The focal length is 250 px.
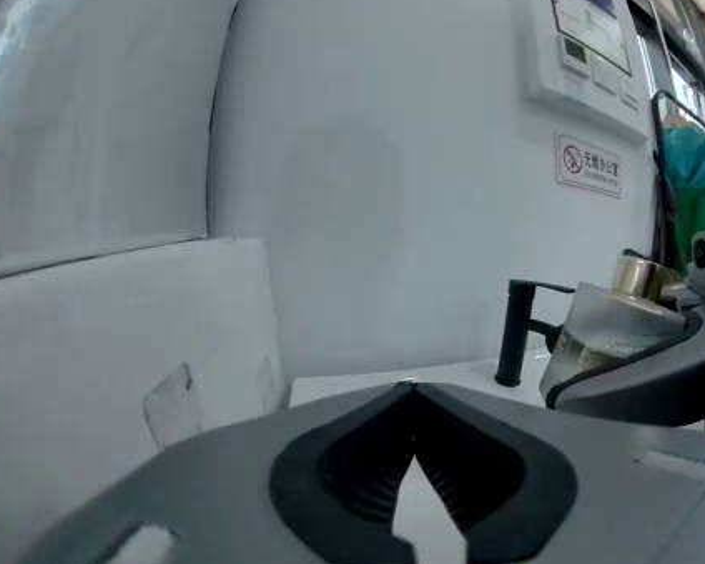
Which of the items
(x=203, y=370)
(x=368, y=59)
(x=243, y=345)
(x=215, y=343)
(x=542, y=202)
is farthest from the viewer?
(x=542, y=202)

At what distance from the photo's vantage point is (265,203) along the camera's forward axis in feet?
1.252

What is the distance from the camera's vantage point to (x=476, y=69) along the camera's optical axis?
0.339 m

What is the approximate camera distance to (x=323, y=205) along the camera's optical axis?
386 millimetres

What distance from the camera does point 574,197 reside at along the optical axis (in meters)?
0.391

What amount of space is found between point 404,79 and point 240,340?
0.465m

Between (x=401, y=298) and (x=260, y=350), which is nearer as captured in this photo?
(x=260, y=350)

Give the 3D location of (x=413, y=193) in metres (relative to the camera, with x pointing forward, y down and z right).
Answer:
(0.386, -0.145, 0.096)

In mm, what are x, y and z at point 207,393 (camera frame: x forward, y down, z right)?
(205, 96, -129)

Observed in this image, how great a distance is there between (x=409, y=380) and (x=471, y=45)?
0.636 meters

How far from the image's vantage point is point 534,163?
378 millimetres

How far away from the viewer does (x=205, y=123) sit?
0.284 m

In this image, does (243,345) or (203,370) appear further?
(243,345)

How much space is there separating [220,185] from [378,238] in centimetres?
26.6

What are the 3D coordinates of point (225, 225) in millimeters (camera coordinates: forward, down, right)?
(385, -86, -203)

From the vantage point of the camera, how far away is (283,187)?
378 mm

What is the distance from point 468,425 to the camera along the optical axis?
0.065 metres

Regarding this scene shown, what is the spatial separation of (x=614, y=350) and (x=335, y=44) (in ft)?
1.742

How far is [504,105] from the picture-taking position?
0.354 metres

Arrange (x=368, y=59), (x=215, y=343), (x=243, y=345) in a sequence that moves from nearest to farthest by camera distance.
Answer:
(x=215, y=343)
(x=243, y=345)
(x=368, y=59)

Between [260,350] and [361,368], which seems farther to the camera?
[361,368]

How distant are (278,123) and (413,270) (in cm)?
32.4

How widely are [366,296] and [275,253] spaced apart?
0.162m
